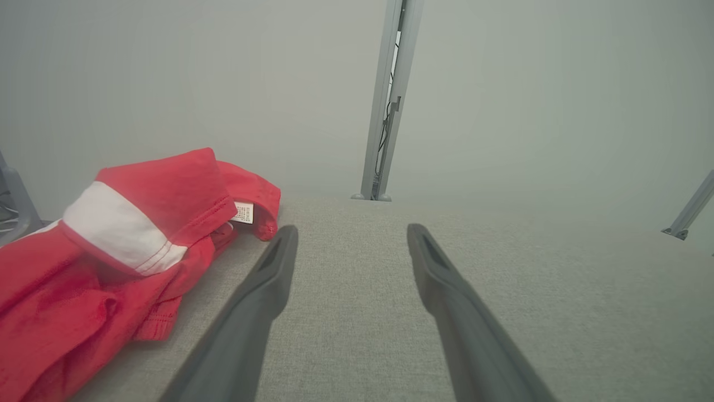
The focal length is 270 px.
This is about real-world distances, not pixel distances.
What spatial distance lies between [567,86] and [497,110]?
0.165 metres

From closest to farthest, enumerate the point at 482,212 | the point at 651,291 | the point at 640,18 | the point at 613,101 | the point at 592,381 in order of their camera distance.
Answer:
the point at 592,381 → the point at 651,291 → the point at 482,212 → the point at 640,18 → the point at 613,101

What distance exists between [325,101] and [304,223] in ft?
1.207

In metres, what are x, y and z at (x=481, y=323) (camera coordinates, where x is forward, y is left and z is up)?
(0.064, -0.029, -0.030)

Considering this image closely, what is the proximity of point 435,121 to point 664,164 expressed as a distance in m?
0.671

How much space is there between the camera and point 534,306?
0.267 meters

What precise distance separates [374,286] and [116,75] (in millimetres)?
705

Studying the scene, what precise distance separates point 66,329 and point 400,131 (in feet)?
2.105

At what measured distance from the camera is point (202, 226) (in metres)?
0.232

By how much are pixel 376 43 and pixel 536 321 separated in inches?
21.90

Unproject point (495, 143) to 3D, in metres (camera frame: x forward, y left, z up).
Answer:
(0.695, -0.350, 0.126)

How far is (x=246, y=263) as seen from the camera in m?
0.274

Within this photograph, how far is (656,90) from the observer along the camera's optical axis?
63.1cm

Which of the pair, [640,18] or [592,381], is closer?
[592,381]

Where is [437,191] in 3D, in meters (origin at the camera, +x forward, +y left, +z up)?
(0.759, -0.221, 0.005)

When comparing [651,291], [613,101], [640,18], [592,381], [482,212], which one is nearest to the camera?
[592,381]

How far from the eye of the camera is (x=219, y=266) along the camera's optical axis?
10.53 inches

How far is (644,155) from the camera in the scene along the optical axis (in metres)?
0.708

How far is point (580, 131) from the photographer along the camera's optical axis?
67.9 cm

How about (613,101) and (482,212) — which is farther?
(613,101)

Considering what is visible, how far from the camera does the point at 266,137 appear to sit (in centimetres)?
66.1

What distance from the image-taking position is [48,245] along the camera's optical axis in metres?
0.166
